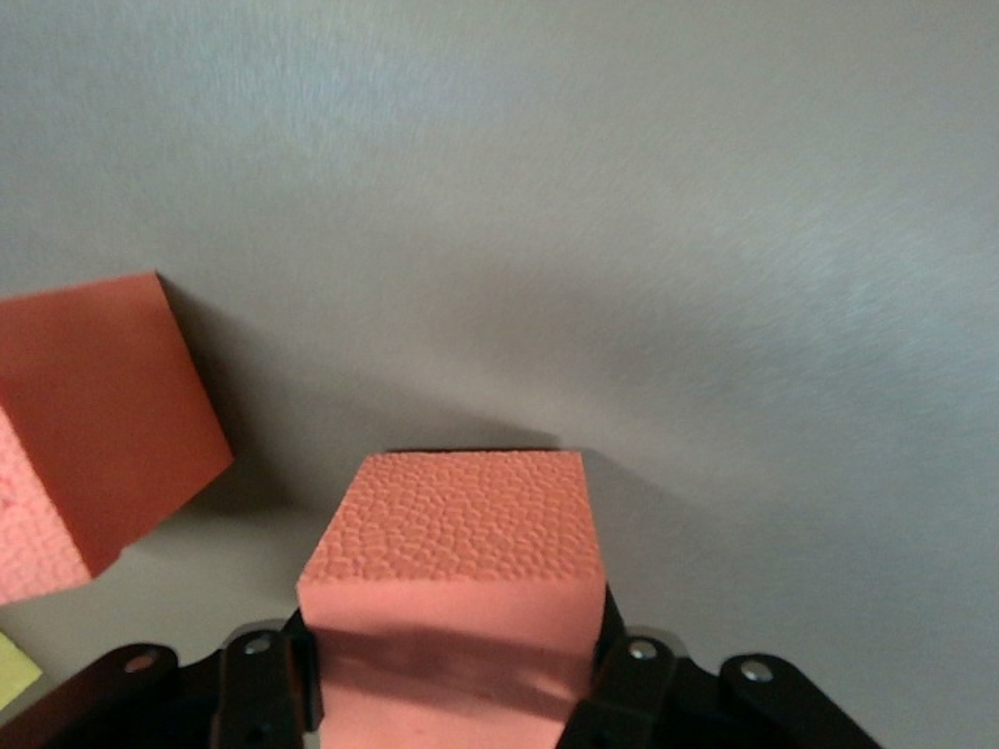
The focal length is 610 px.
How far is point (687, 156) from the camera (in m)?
0.15
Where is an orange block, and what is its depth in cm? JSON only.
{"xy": [113, 437], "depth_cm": 13.8}
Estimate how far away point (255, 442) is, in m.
0.18
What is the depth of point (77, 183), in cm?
16.2
